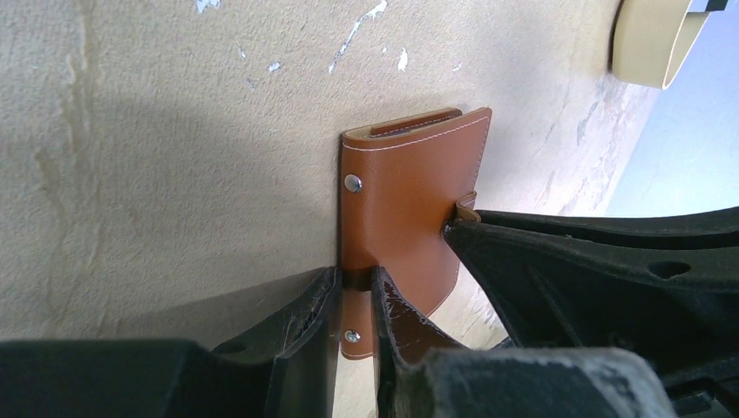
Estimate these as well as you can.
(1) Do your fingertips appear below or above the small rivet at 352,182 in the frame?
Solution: below
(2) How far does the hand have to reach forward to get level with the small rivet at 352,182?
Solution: 1.4 cm
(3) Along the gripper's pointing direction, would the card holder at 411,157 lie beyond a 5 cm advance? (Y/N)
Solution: N
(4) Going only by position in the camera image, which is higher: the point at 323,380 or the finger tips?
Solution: the finger tips
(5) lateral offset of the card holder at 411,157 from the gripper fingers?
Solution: 2.1 cm right
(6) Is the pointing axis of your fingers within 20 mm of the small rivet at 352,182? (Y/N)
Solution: N
